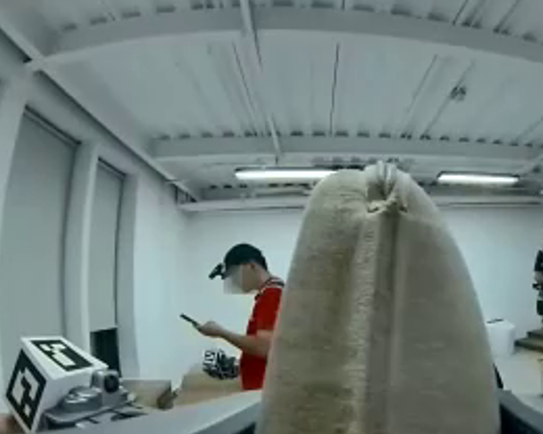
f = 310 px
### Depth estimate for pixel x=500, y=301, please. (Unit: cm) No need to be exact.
396 centimetres, roughly.

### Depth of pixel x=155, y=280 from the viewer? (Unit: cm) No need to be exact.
It's about 409 centimetres away.

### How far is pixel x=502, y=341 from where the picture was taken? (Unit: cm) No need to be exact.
I'd estimate 362 centimetres.

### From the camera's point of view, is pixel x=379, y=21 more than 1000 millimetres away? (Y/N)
Y

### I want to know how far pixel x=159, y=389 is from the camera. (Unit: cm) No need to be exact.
251 centimetres.

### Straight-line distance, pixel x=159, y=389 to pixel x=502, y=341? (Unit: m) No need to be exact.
It's about 4.49 metres.

